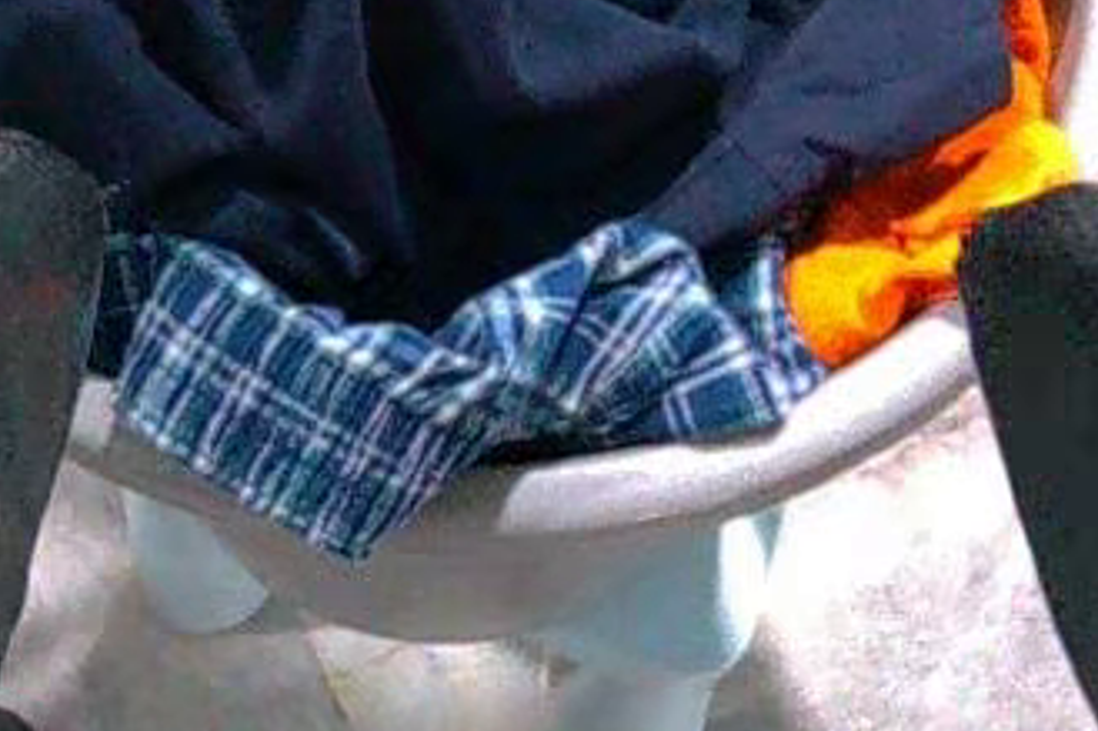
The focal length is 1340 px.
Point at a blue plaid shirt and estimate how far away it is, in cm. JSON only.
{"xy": [332, 422], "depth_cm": 23.8}
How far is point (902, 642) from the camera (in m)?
0.802
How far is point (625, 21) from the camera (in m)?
0.279
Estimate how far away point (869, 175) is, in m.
0.282
